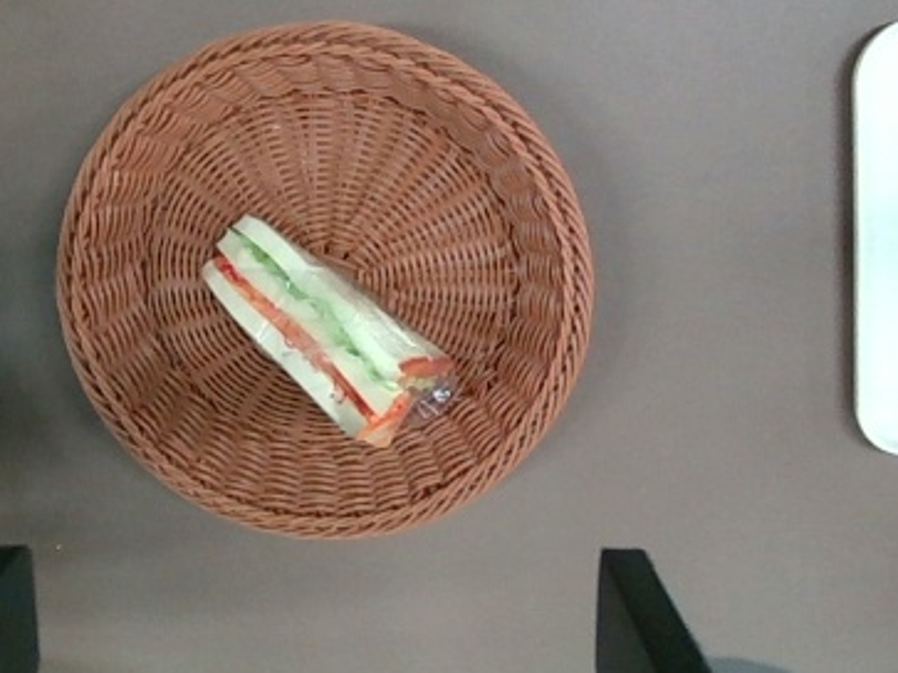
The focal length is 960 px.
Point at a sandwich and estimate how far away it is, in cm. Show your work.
Position in the image: (330, 330)
Opposite edges: (290, 377), (355, 290)
Size in the image = sqrt((355 - 290)^2 + (377 - 290)^2) = 109 px
True size ≈ 5.6 cm
Depth = focal length * true size / size in the image = 960 * 5.6 / 109 = 49.3 cm
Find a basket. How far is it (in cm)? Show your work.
Position in the image: (144, 181)
Opposite edges: (58, 280), (592, 280)
Size in the image = 592 - 58 = 534 px
True size ≈ 29.2 cm
Depth = focal length * true size / size in the image = 960 * 29.2 / 534 = 52.5 cm
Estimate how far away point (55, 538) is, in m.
0.626
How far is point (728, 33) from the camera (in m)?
0.538
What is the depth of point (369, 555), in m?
0.625
